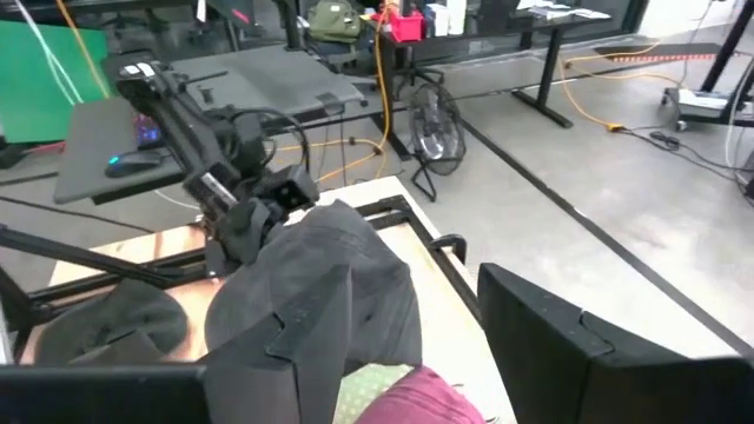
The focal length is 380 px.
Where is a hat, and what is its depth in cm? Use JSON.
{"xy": [132, 311], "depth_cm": 65.5}
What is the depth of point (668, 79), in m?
3.537
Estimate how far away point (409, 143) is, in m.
2.704
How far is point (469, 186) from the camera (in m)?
2.357
